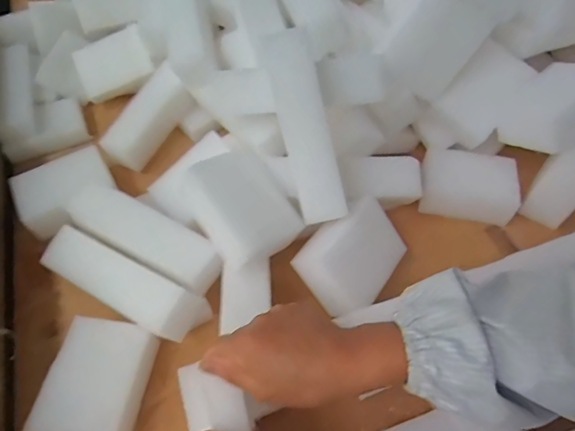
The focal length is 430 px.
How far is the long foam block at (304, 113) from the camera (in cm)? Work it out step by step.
Edge pixels: (280, 32), (330, 220)
Actual size ≈ 20.0 cm
Size in the image = √((330 - 280)² + (220 - 32)²) = 195 px
Depth = focal length × actual size / size in the image = 430 × 20.0 / 195 = 44.1 cm
